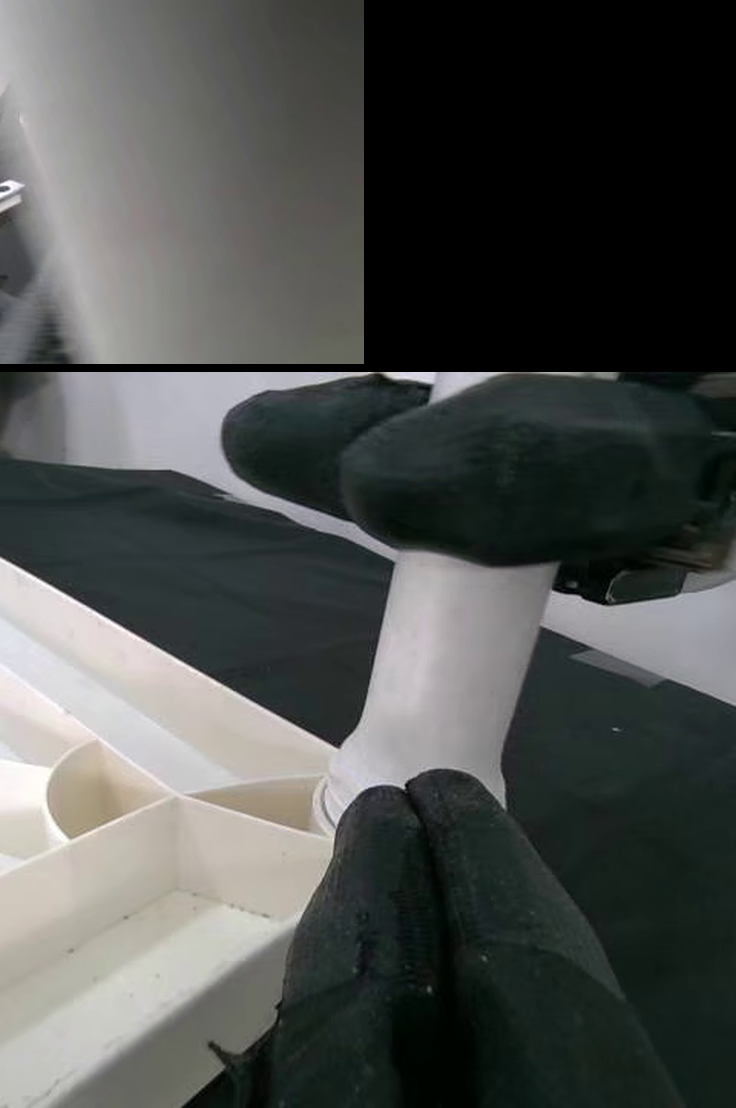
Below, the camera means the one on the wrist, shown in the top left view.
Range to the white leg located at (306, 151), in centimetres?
Around 4.9 cm

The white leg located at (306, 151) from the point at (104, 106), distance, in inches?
Around 0.8 in

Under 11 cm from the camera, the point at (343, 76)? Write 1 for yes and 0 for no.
1

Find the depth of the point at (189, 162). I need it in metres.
Around 0.052 m

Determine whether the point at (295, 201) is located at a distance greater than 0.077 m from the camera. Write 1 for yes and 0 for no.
0

